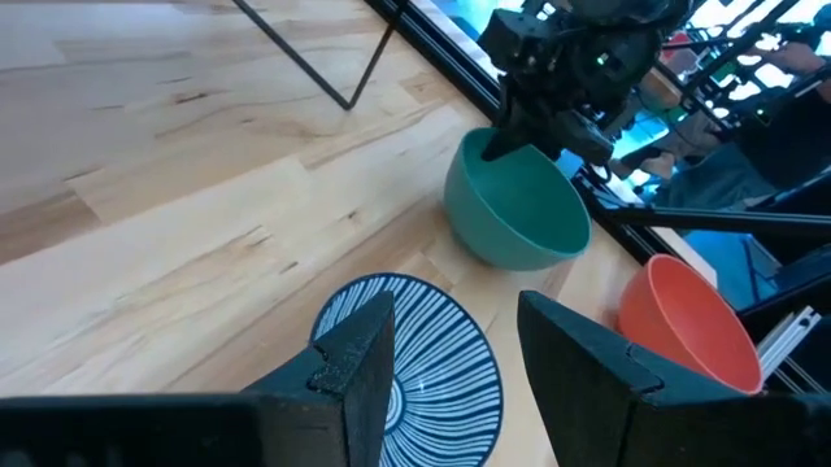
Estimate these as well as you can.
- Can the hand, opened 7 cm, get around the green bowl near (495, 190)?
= no
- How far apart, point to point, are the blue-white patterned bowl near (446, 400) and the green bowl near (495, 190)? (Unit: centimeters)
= 25.7
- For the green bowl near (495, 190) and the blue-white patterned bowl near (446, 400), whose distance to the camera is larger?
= green bowl
